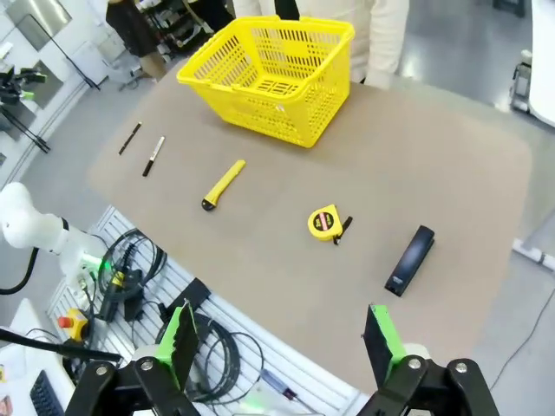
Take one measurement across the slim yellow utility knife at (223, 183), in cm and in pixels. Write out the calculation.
Actual span ≈ 14.6 cm
Edge pixels: (205, 209), (241, 160)
Apparent span = sqrt((241 - 205)^2 + (209 - 160)^2) = 61 px
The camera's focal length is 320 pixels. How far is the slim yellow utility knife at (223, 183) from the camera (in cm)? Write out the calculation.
Distance = focal length * actual span / apparent span = 320 * 14.6 / 61 = 76.6 cm
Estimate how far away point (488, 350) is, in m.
1.04
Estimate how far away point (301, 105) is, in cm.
53.2
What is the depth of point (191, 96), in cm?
101.4
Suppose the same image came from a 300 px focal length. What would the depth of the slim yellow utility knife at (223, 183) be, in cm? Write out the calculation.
Distance = focal length * actual span / apparent span = 300 * 14.6 / 61 = 71.8 cm
